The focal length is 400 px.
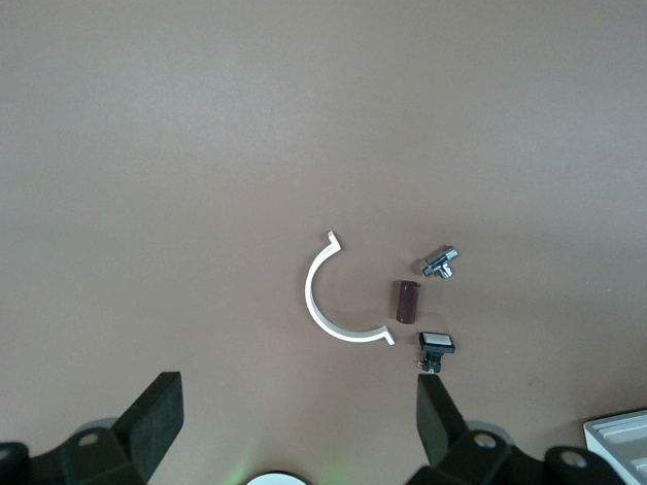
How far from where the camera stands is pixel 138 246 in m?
0.64

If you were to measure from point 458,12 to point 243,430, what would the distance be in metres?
0.74

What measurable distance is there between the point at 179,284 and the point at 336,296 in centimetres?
25.5

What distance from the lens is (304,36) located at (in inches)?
22.11

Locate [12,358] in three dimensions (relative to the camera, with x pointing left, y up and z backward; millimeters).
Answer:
(543, -204, -692)

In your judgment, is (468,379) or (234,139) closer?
(234,139)

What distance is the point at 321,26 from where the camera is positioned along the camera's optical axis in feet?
1.83

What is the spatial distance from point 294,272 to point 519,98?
0.42 metres

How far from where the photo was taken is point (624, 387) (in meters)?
0.64

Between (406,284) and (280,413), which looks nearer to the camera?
(406,284)

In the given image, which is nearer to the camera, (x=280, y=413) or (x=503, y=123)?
(x=503, y=123)

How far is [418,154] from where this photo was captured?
1.923 ft

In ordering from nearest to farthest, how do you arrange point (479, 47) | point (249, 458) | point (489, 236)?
point (479, 47) < point (489, 236) < point (249, 458)

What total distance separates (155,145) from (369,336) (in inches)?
17.41

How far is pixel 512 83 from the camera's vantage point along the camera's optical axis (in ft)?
1.83

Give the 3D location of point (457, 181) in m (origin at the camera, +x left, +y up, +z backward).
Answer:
(-0.199, 0.090, -0.591)

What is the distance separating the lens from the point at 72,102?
598 mm

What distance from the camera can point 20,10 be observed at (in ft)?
1.89

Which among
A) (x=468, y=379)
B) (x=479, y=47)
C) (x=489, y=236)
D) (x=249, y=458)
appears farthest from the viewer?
(x=249, y=458)

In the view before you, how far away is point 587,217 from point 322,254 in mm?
400

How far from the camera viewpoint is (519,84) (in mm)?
559

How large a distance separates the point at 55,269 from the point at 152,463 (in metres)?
0.66

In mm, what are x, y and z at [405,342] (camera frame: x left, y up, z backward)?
(-133, -163, -647)
